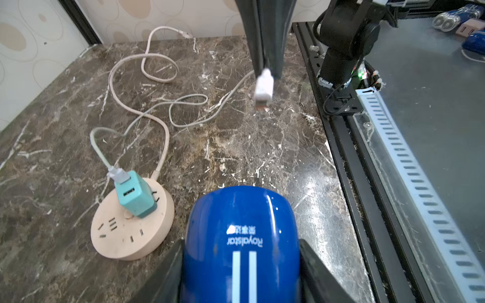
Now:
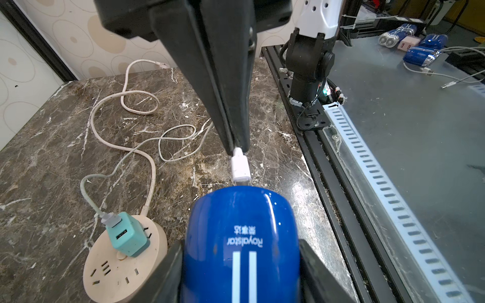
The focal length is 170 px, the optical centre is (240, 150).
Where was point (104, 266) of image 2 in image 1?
[111, 222]
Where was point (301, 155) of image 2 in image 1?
[325, 141]
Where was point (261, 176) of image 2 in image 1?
[277, 157]
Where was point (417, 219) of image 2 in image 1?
[458, 227]
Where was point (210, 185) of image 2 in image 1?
[223, 159]
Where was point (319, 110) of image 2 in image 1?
[352, 94]
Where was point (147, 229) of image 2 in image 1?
[155, 193]
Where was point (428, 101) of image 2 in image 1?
out of view
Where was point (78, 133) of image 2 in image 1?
[98, 94]
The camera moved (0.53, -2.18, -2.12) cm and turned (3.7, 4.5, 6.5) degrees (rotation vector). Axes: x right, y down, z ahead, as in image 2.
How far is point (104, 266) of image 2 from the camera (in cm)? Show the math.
In image 1: (111, 222)
Lens distortion: small, but non-square pixels can throw off triangulation
Estimated depth ≈ 22.8 cm
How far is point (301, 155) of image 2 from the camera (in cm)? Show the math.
In image 1: (325, 141)
Lens distortion: small
Corrected for the turn = (325, 141) rotated by (-3.7, -4.5, -6.5) degrees = (308, 144)
Disparity in y = 144 − 155 = -11 px
Pixels from centre = 144 − 150 = -6 px
Depth = (focal length × move down − pixels from centre × move ahead) ÷ disparity = (170 × (-2.18) − (-6) × (-2.12)) ÷ (-11) = (-370.6 − 12.72) ÷ (-11) = -383.32 ÷ (-11) = 34.8 cm
